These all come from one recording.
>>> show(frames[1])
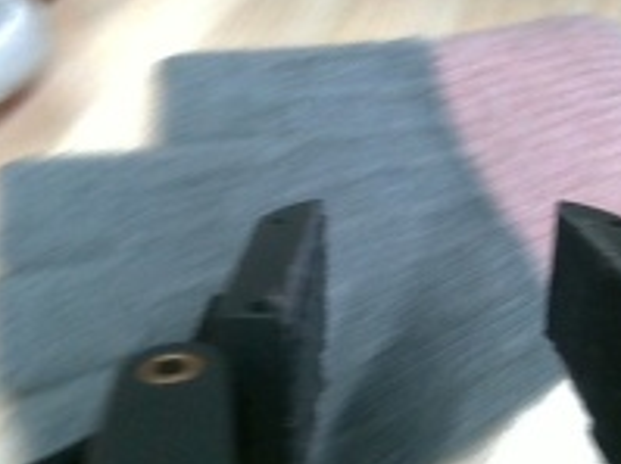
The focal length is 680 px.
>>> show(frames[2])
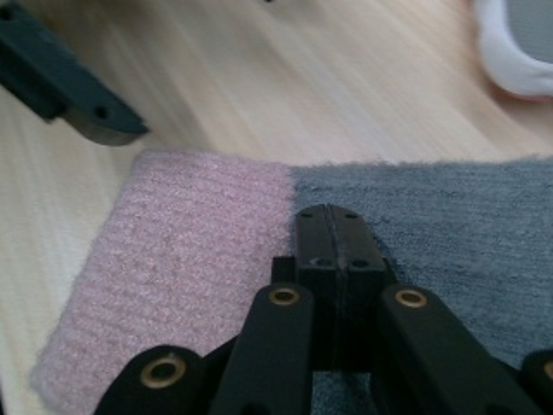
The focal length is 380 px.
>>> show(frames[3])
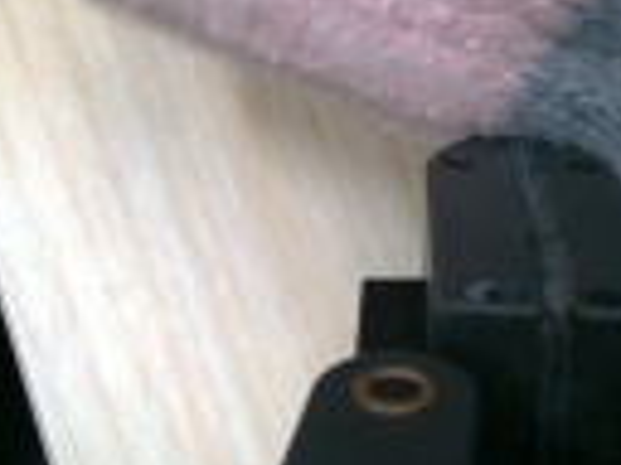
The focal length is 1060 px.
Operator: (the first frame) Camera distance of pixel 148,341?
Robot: 13.9 cm
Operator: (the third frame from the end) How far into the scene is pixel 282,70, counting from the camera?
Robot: 17.2 cm
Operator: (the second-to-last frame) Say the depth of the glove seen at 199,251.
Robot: 10.3 cm
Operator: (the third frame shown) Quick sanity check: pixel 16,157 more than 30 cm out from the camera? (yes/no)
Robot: no
